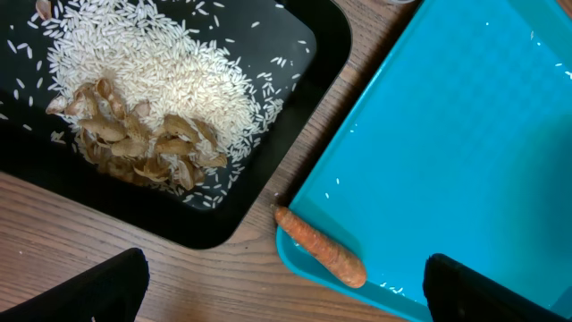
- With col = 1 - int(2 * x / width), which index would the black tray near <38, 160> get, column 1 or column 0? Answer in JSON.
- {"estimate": "column 1"}
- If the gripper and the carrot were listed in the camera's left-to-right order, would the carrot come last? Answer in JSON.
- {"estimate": "yes"}
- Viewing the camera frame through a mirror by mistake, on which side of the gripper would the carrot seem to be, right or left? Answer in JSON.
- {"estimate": "left"}
